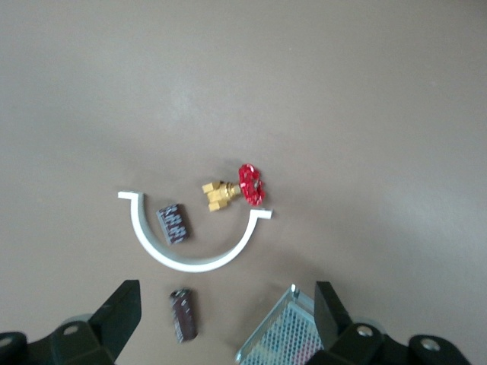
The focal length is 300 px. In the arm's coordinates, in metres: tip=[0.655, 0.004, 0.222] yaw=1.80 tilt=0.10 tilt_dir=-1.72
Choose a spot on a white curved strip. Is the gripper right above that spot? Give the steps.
White curved strip: at (160, 251)
Where the gripper would land: (253, 227)
Gap right in the picture ≈ -0.124 m
Gap up in the picture ≈ -0.033 m
Picture right, in the arm's axes = (cos(yaw), sin(yaw)) = (cos(1.80), sin(1.80)) = (-0.227, 0.974)
Picture up, in the arm's axes = (-sin(yaw), cos(yaw)) = (-0.974, -0.227)
Move = gap right × picture right + gap up × picture up = -0.124 × (-0.227, 0.974) + (-0.033) × (-0.974, -0.227) = (0.060, -0.113) m
Target = tip + move = (0.655, 0.004) + (0.060, -0.113) = (0.715, -0.109) m
Distance to move = √(0.060² + (-0.113)²) = 0.128 m
Lined up (within 0.02 m)? 0.128 ≥ 0.02, so no
